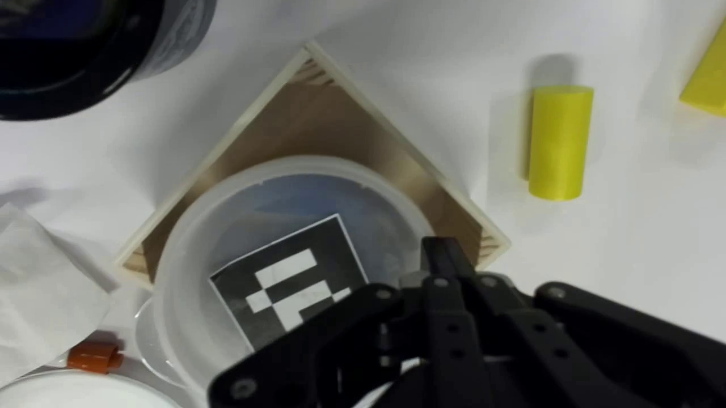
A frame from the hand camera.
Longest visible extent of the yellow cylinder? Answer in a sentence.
In real life, the yellow cylinder is about 0.063 meters long.

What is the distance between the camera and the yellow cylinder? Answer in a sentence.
The yellow cylinder has a depth from the camera of 0.219 meters.

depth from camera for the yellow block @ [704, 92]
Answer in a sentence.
The camera sees the yellow block @ [704, 92] at a depth of 0.234 meters.

